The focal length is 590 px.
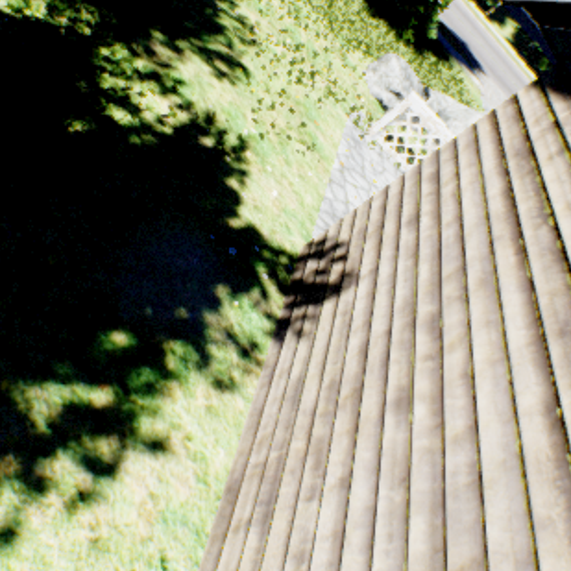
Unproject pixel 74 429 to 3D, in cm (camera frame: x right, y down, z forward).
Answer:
(-143, 94, 426)

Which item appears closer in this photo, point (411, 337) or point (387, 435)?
point (387, 435)

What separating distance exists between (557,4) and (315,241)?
140 inches

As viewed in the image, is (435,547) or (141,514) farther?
(141,514)

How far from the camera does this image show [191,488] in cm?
471

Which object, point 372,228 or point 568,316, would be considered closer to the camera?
point 568,316

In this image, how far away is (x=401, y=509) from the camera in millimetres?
3335

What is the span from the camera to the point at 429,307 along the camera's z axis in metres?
4.32

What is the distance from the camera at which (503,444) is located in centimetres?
307

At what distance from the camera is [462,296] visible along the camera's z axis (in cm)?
410

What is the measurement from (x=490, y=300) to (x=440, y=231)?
1.18 m

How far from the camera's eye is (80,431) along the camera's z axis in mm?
4284

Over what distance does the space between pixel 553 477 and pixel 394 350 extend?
1.67m

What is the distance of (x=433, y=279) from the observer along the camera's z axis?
451 centimetres

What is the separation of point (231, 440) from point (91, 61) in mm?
4142

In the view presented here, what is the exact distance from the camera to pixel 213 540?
4558 mm

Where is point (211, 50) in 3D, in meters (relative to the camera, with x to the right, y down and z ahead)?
(-1.06, -3.39, 8.08)

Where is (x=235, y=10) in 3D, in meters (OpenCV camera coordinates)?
(-0.84, -4.63, 9.31)

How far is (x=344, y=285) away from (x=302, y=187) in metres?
2.75

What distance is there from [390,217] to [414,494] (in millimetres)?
3112

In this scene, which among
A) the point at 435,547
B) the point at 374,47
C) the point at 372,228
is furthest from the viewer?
the point at 374,47

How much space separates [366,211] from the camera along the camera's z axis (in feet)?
21.1

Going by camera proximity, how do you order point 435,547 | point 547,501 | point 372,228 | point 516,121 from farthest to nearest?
point 372,228
point 516,121
point 435,547
point 547,501
